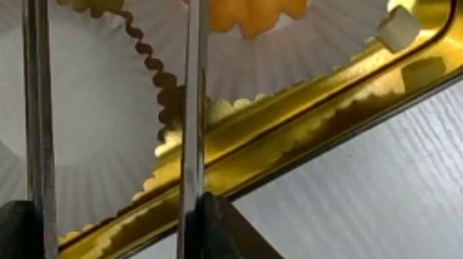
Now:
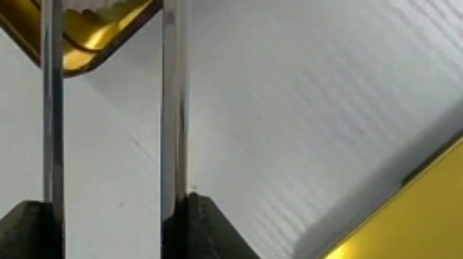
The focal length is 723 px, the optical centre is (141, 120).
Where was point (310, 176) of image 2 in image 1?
out of view
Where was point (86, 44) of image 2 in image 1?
hidden
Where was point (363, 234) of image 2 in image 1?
out of view
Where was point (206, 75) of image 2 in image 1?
out of view
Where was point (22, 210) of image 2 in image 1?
on the gripper
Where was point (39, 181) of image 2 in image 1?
out of view
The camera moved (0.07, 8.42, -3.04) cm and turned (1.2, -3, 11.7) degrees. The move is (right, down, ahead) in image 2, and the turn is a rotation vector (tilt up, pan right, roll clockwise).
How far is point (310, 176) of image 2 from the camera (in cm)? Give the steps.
In image 1: out of view, so can't triangulate
Depth ≈ 29.4 cm
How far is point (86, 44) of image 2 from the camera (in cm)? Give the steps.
In image 1: hidden, so can't triangulate
Depth ≈ 27.8 cm
